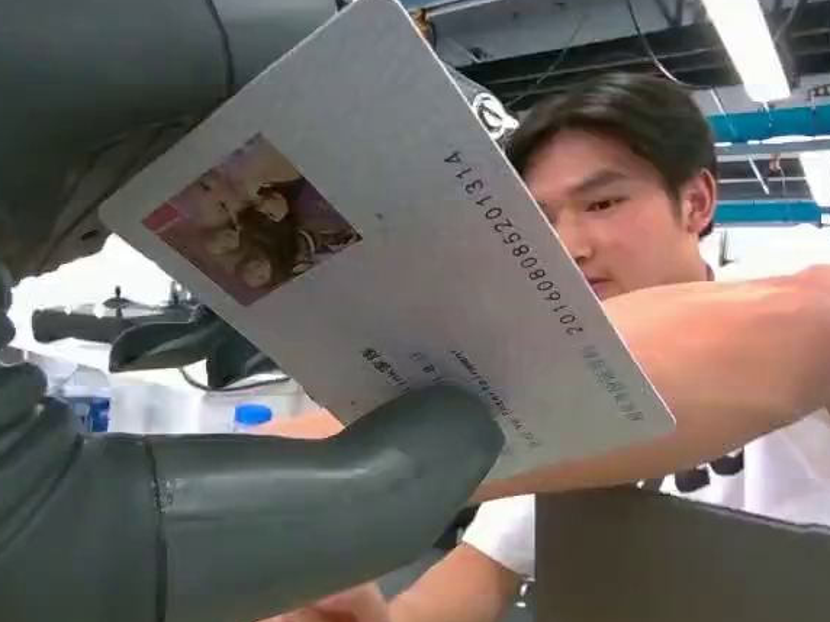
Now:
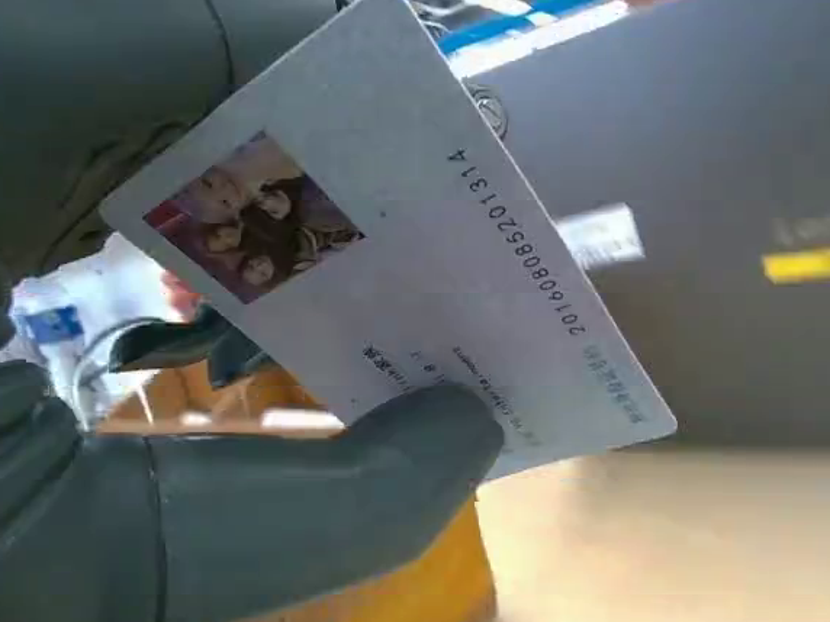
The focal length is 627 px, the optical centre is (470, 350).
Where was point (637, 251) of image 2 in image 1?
out of view
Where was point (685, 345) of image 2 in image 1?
out of view
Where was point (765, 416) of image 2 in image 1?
out of view
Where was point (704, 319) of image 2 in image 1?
out of view
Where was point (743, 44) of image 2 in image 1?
out of view
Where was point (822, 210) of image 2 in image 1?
out of view
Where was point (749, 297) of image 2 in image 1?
out of view
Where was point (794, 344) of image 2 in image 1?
out of view
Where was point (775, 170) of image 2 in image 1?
out of view
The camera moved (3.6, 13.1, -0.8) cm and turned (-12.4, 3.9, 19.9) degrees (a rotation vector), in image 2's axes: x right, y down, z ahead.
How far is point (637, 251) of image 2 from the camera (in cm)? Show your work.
Match in image 1: out of view, so can't triangulate
Estimated depth ≈ 34.4 cm
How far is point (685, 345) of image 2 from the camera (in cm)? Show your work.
Match in image 1: out of view, so can't triangulate
Estimated depth ≈ 35.7 cm
